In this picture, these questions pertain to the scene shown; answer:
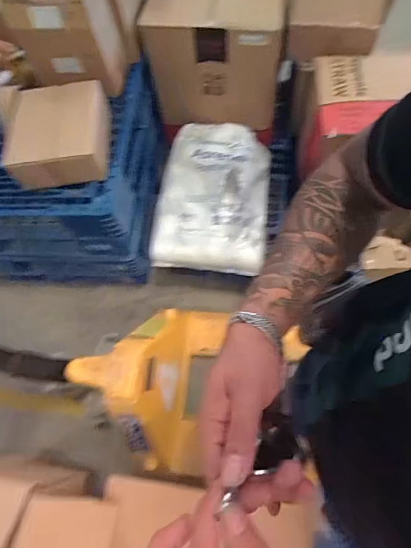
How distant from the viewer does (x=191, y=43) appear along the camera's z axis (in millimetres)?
1108

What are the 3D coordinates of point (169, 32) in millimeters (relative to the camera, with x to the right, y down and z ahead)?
(-119, -785, 1075)

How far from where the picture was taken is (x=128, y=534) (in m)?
0.831

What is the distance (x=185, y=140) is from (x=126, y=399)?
940mm

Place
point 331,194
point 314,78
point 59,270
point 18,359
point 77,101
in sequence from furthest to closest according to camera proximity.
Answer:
point 59,270
point 314,78
point 77,101
point 18,359
point 331,194

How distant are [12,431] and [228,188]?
109.8 centimetres

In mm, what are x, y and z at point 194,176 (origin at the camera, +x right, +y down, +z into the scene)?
(-41, -357, 1261)

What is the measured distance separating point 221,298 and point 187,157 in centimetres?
58.9

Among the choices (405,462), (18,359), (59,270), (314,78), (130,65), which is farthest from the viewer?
(59,270)

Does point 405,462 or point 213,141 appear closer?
point 405,462

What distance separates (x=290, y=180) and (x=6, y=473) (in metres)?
1.329

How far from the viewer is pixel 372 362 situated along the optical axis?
348 millimetres

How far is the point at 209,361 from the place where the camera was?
4.363ft

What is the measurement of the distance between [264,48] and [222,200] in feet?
1.762

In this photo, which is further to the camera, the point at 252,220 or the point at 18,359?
the point at 252,220

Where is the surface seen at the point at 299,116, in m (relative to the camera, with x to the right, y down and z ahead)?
(0.409, -0.687, 1.461)

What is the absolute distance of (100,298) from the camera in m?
1.514

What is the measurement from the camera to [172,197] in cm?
126.8

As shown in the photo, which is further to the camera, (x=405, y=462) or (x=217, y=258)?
(x=217, y=258)

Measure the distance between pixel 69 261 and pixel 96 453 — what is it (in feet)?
2.210

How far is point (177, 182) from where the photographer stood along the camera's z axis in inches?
50.04

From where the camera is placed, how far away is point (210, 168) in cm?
126.4

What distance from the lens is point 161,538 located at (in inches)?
9.94
